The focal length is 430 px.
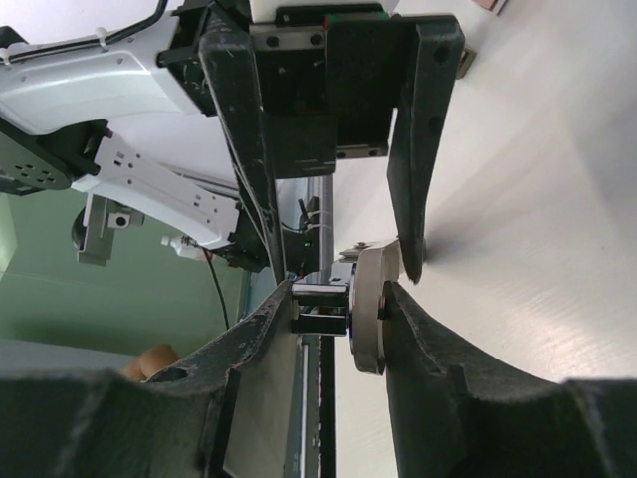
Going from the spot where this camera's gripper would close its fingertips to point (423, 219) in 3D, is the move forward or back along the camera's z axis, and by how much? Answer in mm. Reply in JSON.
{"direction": "forward", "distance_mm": 67}

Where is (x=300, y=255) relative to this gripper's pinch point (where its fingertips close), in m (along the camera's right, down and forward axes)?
(-0.034, 0.008, 0.507)

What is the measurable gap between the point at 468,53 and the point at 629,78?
171 mm

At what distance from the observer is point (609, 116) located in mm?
234

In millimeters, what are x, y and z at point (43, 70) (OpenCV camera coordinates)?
(-213, -131, 344)

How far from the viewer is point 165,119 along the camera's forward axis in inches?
33.29

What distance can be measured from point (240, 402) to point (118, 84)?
0.329 m

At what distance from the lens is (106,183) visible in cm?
46.3

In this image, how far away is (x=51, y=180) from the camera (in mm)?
436

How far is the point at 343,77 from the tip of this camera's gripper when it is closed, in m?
0.112

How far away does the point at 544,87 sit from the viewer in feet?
0.939

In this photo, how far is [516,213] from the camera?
0.937ft

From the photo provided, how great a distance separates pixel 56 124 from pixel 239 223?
263mm

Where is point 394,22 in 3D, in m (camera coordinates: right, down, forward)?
(0.034, -0.095, 0.185)

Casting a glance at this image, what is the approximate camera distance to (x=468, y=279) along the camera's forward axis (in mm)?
316

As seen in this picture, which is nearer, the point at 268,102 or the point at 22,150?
the point at 268,102

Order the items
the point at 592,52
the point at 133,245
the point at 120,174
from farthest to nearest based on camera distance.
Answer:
the point at 133,245 → the point at 120,174 → the point at 592,52

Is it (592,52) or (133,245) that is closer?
(592,52)

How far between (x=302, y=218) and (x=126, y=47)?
0.455 meters

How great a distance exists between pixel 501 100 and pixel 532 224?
0.382ft

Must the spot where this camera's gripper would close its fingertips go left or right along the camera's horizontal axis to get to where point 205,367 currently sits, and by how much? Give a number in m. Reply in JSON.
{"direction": "left", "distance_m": 0.028}

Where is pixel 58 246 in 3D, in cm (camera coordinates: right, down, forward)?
(-85.4, 2.5, 145.6)

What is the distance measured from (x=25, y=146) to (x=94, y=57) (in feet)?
0.412

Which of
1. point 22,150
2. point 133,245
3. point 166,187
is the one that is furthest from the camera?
point 133,245

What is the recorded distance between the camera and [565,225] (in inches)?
9.65

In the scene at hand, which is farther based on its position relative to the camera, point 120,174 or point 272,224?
point 120,174

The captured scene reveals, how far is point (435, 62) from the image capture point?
187mm
